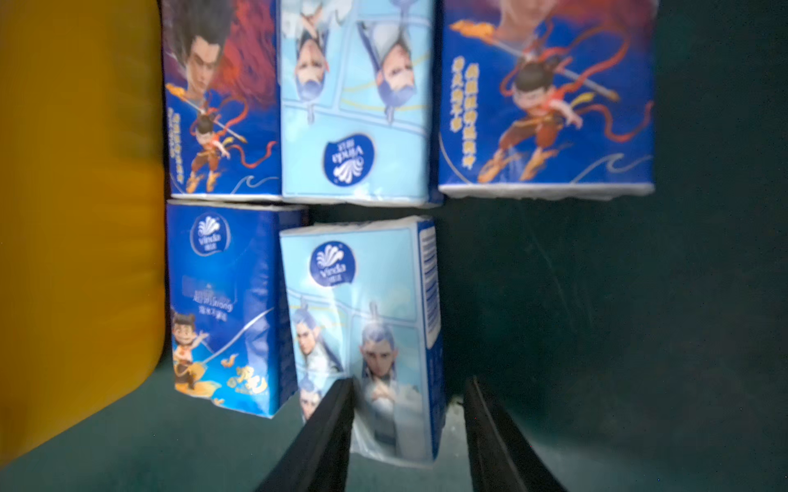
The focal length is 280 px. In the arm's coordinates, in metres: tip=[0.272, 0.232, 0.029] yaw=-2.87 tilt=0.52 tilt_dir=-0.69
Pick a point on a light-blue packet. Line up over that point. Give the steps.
Light-blue packet: pixel (384, 324)
Spot straight below the gripper: (399, 400)
Offset right in the picture ≈ -0.002 m
Offset up in the picture ≈ 0.027 m
Picture right, in the arm's axes = (cos(yaw), sin(yaw)) = (cos(-2.87), sin(-2.87)) = (-0.963, -0.268)
Picture up, in the arm's axes = (-sin(yaw), cos(yaw)) = (0.268, -0.963)
Move = offset right · picture right + offset up · picture up = -0.002 · (-0.963, -0.268) + 0.027 · (0.268, -0.963) = (0.009, -0.025) m
Goal = tip + move = (0.272, 0.232) + (0.009, -0.025) = (0.281, 0.207) m
Distance to move = √(0.009² + (-0.025)²) = 0.027 m
Already lined up (within 0.02 m)? 0.027 ≥ 0.02, so no
